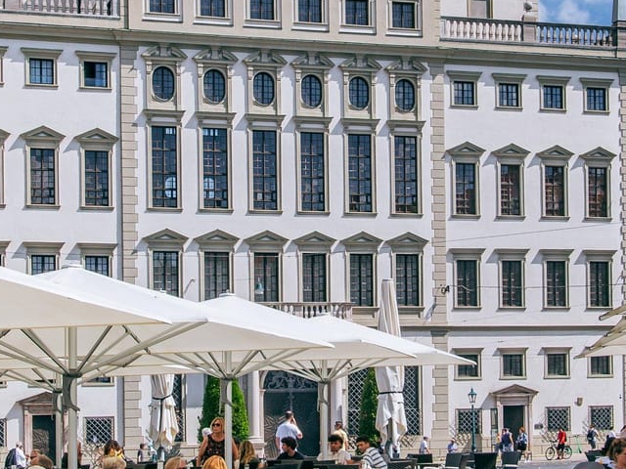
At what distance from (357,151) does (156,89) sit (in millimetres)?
6722

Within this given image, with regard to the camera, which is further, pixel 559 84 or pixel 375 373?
pixel 559 84

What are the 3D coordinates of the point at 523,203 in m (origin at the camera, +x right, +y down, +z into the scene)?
(6.84, -1.01, 54.60)

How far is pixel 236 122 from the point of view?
51412 millimetres

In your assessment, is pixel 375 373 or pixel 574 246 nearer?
pixel 375 373

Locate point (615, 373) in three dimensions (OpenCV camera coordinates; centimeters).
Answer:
(985, 452, 5498)

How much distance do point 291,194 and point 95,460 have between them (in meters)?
10.1

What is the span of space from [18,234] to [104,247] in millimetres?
2578

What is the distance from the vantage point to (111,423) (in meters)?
50.7

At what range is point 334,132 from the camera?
172 ft

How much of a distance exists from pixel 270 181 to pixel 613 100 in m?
12.2

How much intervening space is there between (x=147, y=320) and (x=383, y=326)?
28.2 m

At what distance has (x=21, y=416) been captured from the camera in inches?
1951

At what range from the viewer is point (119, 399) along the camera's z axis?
50.5 metres

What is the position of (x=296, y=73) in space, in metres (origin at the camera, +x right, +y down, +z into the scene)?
(-0.50, -4.97, 51.84)

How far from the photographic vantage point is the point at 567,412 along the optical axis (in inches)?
2157

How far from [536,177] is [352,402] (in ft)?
31.1

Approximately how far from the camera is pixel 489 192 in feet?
178

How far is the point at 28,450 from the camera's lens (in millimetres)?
48470

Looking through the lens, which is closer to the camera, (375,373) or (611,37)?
(375,373)

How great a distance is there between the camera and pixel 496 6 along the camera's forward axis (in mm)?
59647
